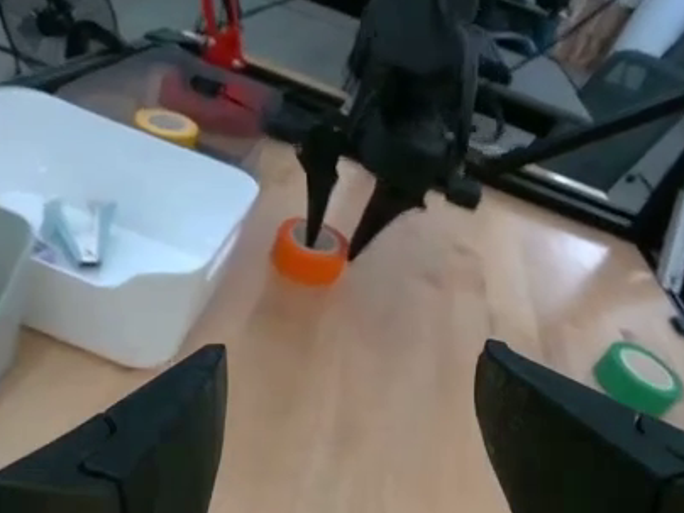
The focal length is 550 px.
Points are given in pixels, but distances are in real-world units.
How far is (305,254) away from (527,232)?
1.161ft

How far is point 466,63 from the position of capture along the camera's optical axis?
1.128 ft

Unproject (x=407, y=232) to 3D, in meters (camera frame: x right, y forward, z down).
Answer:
(0.065, 0.571, -0.024)

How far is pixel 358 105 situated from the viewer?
398mm

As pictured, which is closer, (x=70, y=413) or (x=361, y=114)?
(x=70, y=413)

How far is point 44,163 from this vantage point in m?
0.390

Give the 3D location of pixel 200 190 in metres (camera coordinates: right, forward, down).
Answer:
(-0.101, 0.385, -0.047)

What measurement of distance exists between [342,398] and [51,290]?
0.609 feet

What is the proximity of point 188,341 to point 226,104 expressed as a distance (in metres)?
0.309

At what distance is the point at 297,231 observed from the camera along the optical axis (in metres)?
0.459

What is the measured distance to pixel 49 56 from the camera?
2444 millimetres

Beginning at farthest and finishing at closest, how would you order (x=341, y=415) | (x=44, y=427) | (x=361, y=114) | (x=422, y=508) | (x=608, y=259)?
1. (x=608, y=259)
2. (x=361, y=114)
3. (x=341, y=415)
4. (x=422, y=508)
5. (x=44, y=427)

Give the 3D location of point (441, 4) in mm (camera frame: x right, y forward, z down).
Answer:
(55, 315, -142)

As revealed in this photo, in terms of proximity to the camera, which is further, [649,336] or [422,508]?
[649,336]

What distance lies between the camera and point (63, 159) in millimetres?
388

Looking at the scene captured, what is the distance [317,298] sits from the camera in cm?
42.8

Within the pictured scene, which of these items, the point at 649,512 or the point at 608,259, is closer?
the point at 649,512

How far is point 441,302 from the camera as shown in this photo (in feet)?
1.592

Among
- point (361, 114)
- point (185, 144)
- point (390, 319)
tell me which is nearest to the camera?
point (361, 114)

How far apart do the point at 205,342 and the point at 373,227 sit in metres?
0.169

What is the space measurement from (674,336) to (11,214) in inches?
24.00

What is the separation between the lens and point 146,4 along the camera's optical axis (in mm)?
3894

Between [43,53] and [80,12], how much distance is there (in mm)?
269
